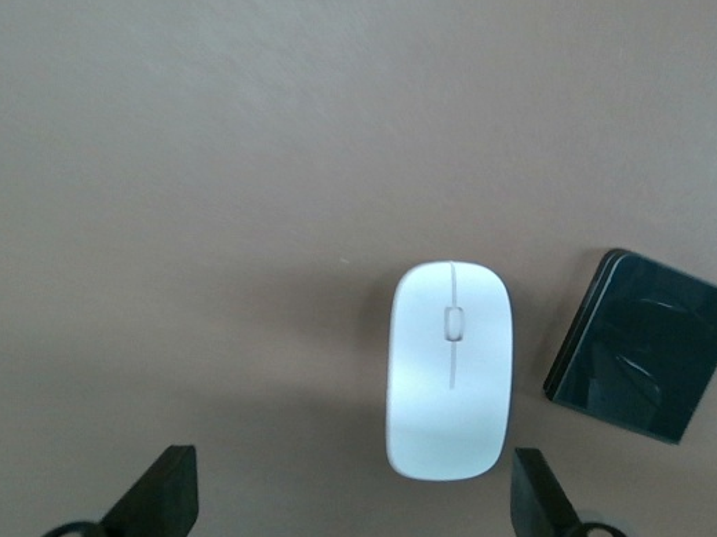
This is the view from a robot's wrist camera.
Prompt: How far off is the phone from the hand's fingertips? Use inches. Reply in plain English.
Response: 6.4 inches away.

Prompt: In image terms, is the mouse left of the end effector? Answer yes or no.
Response: No.

Prompt: If I'm looking through this camera, how far away is the mouse? Use inches. Reply in plain English.
Response: Roughly 9.9 inches.

